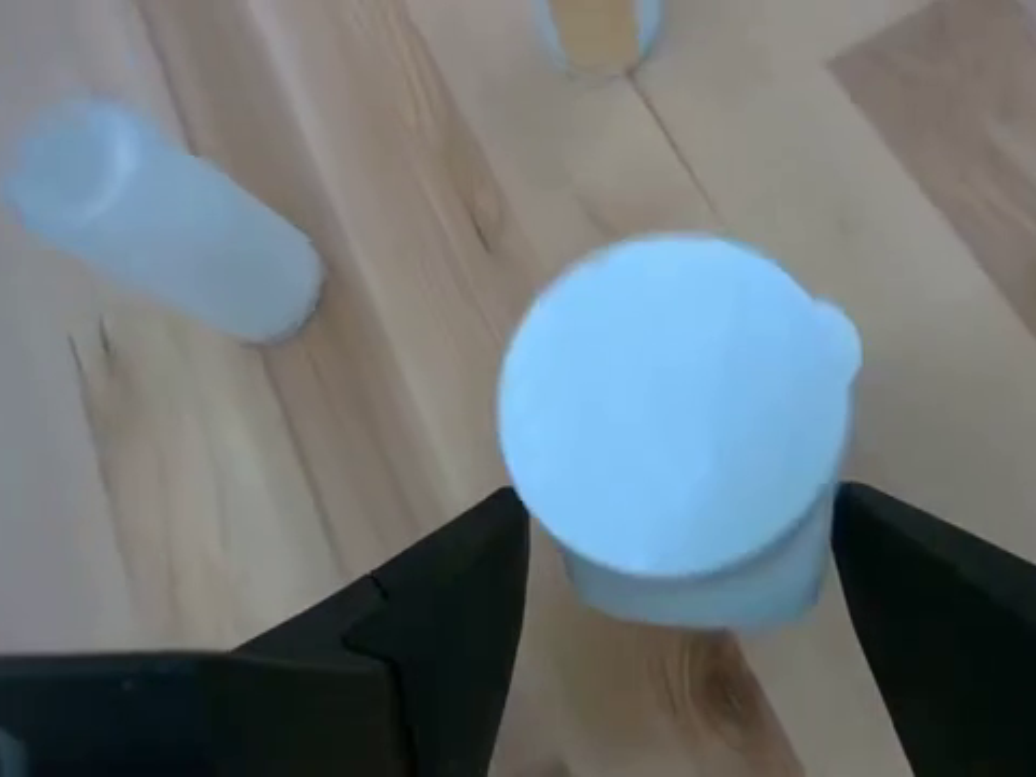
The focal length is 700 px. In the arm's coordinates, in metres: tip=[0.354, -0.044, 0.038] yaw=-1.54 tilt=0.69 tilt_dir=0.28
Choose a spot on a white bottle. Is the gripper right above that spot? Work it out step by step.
White bottle: at (126, 203)
Where the gripper would land: (680, 517)
Gap right in the picture ≈ -0.102 m
Gap up in the picture ≈ 0.060 m
Picture right, in the arm's axes = (cos(yaw), sin(yaw)) = (cos(-1.54), sin(-1.54)) = (0.031, -1.000)
Picture up, in the arm's axes = (-sin(yaw), cos(yaw)) = (1.000, 0.031)
Move = gap right × picture right + gap up × picture up = -0.102 × (0.031, -1.000) + 0.060 × (1.000, 0.031) = (0.057, 0.104) m
New position = tip + move = (0.354, -0.044) + (0.057, 0.104) = (0.411, 0.060) m
Length of the move = √(0.057² + 0.104²) = 0.119 m
Lined up (within 0.02 m)? 0.119 ≥ 0.02, so no
